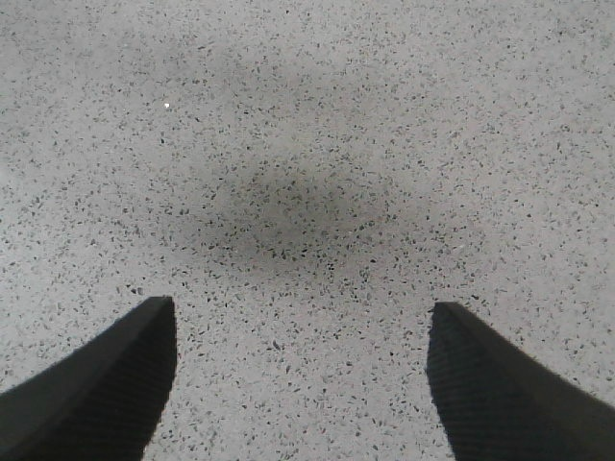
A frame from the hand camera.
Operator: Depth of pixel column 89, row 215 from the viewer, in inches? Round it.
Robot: approx. 11 in
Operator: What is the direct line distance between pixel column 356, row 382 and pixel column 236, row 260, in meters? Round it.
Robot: approx. 0.09 m
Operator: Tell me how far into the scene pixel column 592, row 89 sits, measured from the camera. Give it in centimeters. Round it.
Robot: approx. 30 cm
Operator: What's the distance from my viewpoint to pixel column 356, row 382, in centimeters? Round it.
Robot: approx. 25 cm
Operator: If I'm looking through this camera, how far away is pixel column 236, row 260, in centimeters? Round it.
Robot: approx. 27 cm
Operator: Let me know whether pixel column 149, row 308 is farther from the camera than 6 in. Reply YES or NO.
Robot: NO
